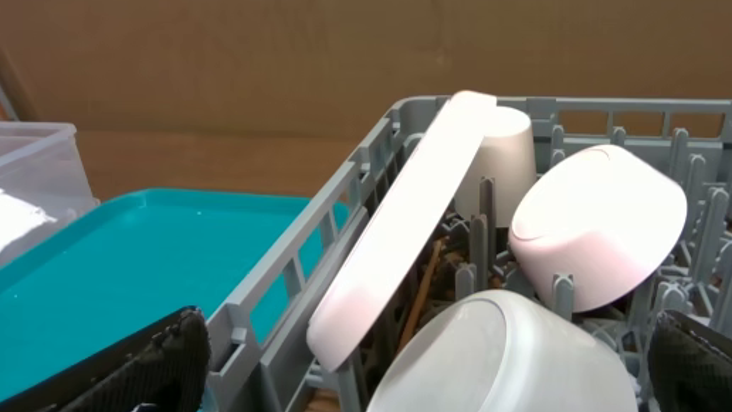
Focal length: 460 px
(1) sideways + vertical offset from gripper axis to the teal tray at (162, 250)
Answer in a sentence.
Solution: To center the teal tray at (162, 250) on the tool axis, the gripper moves 26.1 centimeters to the left and 19.1 centimeters down.
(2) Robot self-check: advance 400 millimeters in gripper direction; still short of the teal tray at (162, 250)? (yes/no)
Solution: No
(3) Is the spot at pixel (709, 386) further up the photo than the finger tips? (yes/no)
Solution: No.
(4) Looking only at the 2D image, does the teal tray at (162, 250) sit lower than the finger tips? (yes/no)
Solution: No.
